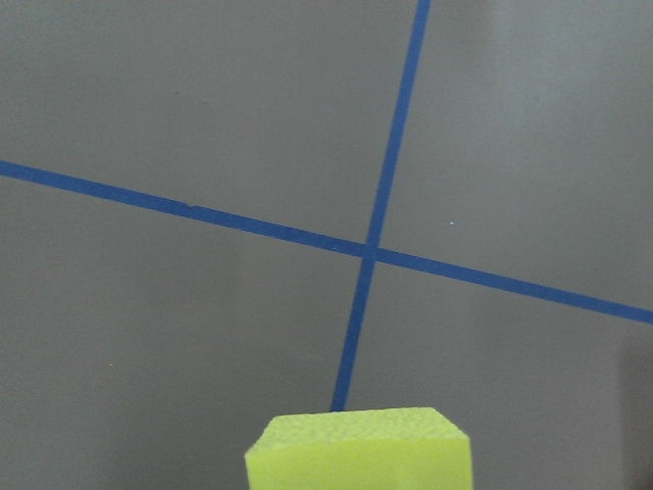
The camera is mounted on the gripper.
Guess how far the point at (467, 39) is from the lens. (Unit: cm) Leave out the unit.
37.8
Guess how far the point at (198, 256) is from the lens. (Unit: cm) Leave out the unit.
33.2
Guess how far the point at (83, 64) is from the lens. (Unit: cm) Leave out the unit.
33.9
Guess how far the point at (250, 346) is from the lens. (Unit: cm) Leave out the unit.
32.9
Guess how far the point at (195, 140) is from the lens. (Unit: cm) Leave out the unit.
34.2
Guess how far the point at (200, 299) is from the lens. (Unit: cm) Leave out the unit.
32.9
